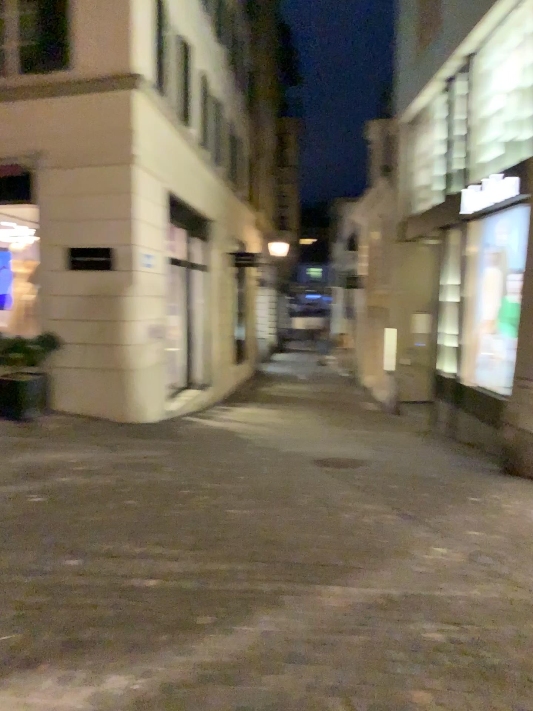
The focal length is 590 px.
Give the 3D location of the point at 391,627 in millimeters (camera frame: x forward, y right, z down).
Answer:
(2771, 590, 1311)

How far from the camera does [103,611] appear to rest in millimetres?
2848

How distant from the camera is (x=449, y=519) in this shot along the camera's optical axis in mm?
4609

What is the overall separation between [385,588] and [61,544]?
2.03 metres

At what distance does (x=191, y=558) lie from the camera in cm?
361

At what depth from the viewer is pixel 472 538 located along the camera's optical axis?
4180mm

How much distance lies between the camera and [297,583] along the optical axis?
10.7 ft

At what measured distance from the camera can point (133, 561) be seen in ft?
11.6

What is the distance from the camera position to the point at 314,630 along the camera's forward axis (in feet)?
8.90

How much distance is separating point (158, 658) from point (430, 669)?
112 cm

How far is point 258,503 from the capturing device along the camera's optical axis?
495 centimetres

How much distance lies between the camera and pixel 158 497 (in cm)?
495

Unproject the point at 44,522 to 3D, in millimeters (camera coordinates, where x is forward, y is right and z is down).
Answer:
(4195, -1567, 1236)

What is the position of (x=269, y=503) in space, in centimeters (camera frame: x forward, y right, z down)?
(496, 3, 130)
